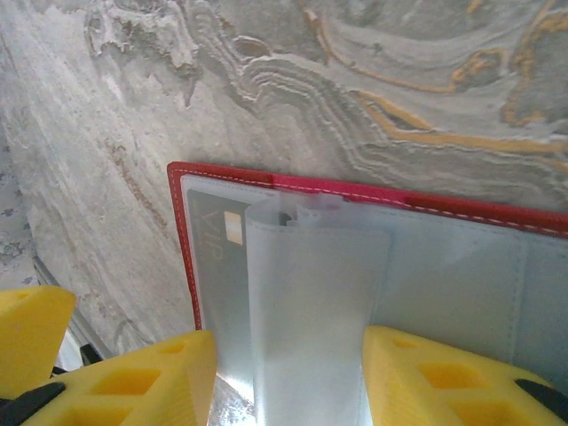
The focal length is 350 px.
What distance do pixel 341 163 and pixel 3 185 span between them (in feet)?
1.797

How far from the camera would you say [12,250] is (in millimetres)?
504

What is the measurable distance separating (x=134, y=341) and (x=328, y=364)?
0.220 meters

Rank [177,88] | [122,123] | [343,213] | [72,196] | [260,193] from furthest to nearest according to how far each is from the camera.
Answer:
[72,196], [122,123], [177,88], [260,193], [343,213]

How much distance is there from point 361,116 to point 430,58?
20 mm

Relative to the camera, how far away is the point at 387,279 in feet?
0.284

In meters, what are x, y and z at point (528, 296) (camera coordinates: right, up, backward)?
(0.049, -0.017, -0.068)

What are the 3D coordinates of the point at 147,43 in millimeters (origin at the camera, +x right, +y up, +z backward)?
(-58, 71, -144)

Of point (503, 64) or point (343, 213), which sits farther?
point (343, 213)

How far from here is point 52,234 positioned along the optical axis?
376 mm

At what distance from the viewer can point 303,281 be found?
3.74 inches

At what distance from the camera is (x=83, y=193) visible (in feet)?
0.852

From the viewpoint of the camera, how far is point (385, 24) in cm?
7.6

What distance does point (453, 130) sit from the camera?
0.072 metres

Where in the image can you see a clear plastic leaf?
(311, 302)

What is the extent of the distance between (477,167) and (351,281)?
0.134 feet

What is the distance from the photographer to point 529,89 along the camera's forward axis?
0.202 feet

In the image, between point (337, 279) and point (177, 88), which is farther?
point (177, 88)
